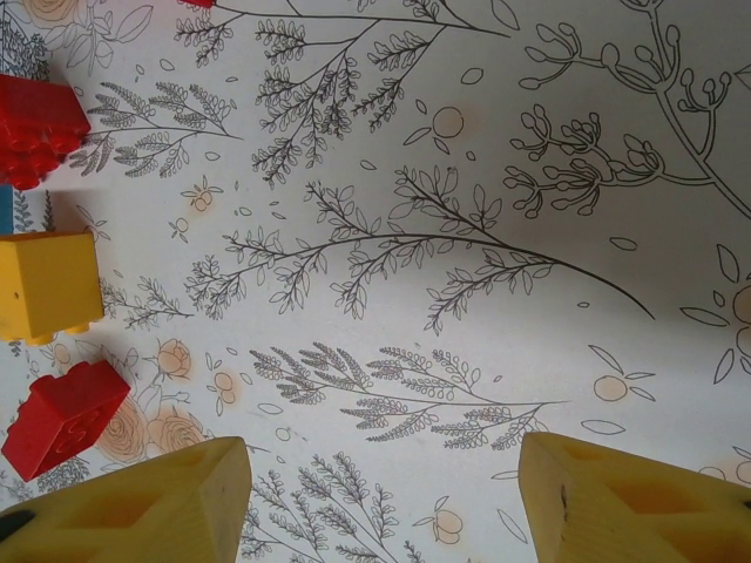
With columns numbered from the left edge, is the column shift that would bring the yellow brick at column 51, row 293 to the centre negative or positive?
positive
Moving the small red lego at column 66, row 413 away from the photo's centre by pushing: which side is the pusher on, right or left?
right
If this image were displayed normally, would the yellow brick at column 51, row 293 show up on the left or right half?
left
